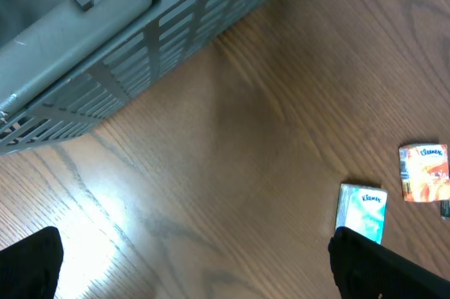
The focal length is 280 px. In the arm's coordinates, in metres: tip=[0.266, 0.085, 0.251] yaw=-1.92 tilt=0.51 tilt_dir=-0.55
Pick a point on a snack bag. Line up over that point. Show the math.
Snack bag: at (424, 157)
Going straight down, the gripper lands at: (169, 181)
Offset right in the picture ≈ 0.326 m
Offset up in the picture ≈ 0.032 m
Picture right, in the arm's axes = (cos(yaw), sin(yaw)) = (cos(-1.92), sin(-1.92)) = (-0.342, -0.940)
Picture up, in the arm's axes = (-sin(yaw), cos(yaw)) = (0.940, -0.342)
Move = offset right · picture right + offset up · picture up = 0.326 · (-0.342, -0.940) + 0.032 · (0.940, -0.342) = (-0.081, -0.317) m
Target = tip + move = (0.266, 0.085) + (-0.081, -0.317) = (0.185, -0.232) m
Length of the move = √((-0.081)² + (-0.317)²) = 0.327 m
Lined up to begin with (within 0.02 m)? 0.327 ≥ 0.02, so no
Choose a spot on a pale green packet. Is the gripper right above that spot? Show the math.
Pale green packet: at (361, 200)
Going straight down, the gripper lands at: (169, 181)
Offset right in the picture ≈ 0.238 m
Offset up in the picture ≈ -0.021 m
Picture right, in the arm's axes = (cos(yaw), sin(yaw)) = (cos(-1.92), sin(-1.92)) = (-0.342, -0.940)
Picture up, in the arm's axes = (-sin(yaw), cos(yaw)) = (0.940, -0.342)
Move = offset right · picture right + offset up · picture up = 0.238 · (-0.342, -0.940) + (-0.021) · (0.940, -0.342) = (-0.101, -0.217) m
Target = tip + move = (0.266, 0.085) + (-0.101, -0.217) = (0.165, -0.132) m
Length of the move = √((-0.101)² + (-0.217)²) = 0.239 m
Lined up (within 0.02 m)? 0.239 ≥ 0.02, so no
